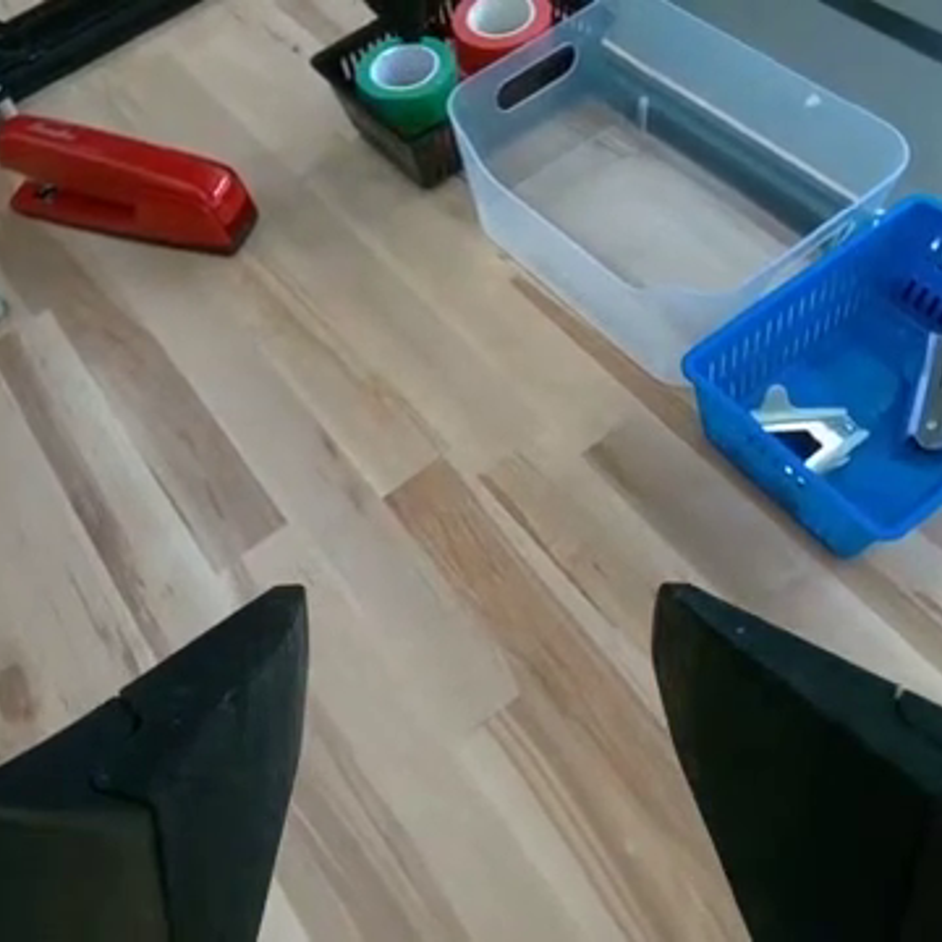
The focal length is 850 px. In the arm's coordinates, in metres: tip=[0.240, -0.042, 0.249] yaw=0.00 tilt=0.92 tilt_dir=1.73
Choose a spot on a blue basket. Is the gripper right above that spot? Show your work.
Blue basket: at (924, 276)
Going straight down, the gripper lands at: (581, 864)
Gap right in the picture ≈ 0.193 m
Gap up in the picture ≈ 0.255 m
Picture right, in the arm's axes = (cos(yaw), sin(yaw)) = (cos(0.00), sin(0.00)) = (1.000, 0.000)
Picture up, in the arm's axes = (-sin(yaw), cos(yaw)) = (0.000, 1.000)
Move = gap right × picture right + gap up × picture up = 0.193 × (1.000, 0.000) + 0.255 × (0.000, 1.000) = (0.193, 0.255) m
Target = tip + move = (0.240, -0.042) + (0.193, 0.255) = (0.433, 0.213) m
Length of the move = √(0.193² + 0.255²) = 0.320 m
Lined up (within 0.02 m)? 0.320 ≥ 0.02, so no
